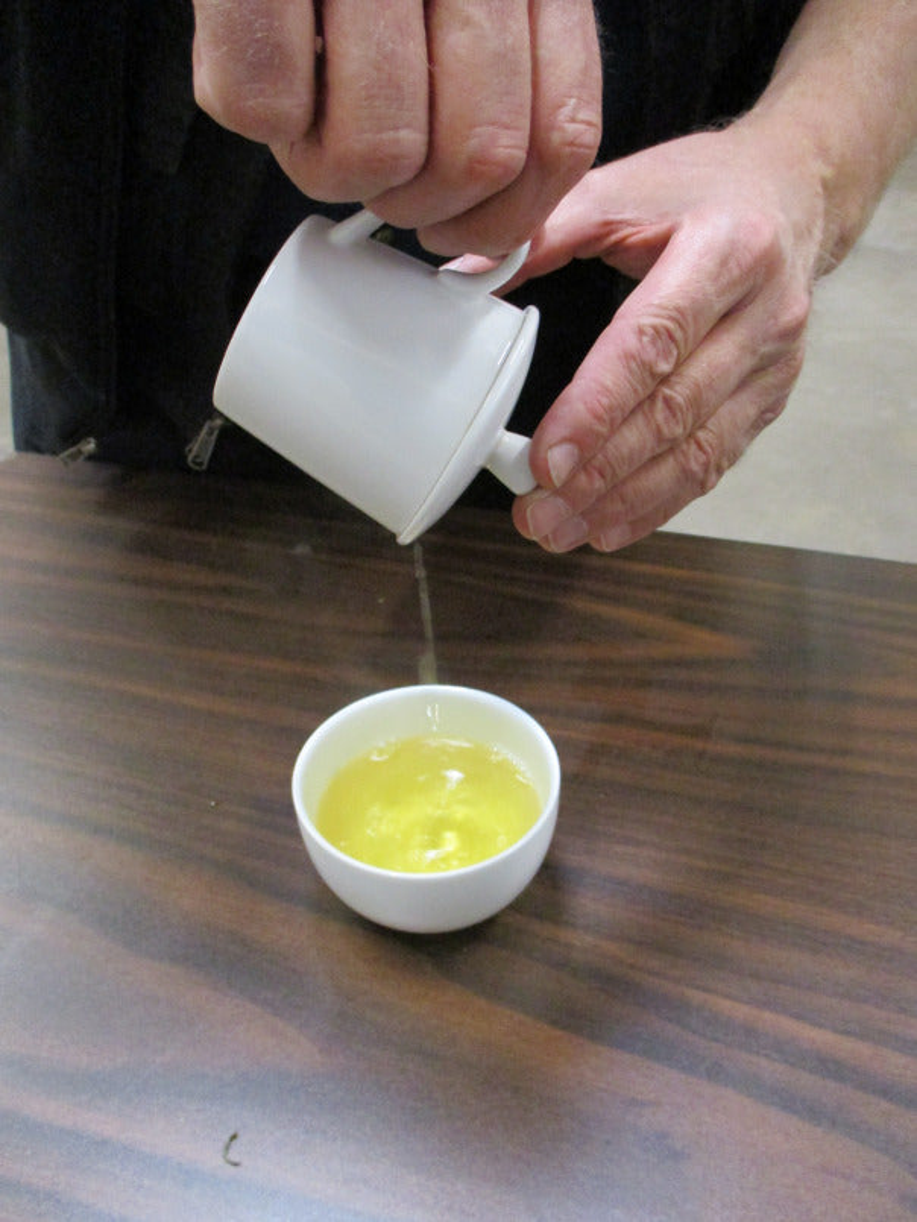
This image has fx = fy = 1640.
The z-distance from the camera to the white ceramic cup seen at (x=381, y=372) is 45.4 cm.
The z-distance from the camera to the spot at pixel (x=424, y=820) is 48.8 cm.
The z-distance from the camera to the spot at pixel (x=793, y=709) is 55.1 cm.
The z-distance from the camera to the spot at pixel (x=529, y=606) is 61.0 cm.
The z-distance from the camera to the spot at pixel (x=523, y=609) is 60.8 cm.
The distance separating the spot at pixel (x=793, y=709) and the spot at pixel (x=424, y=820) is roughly 14.1 cm.
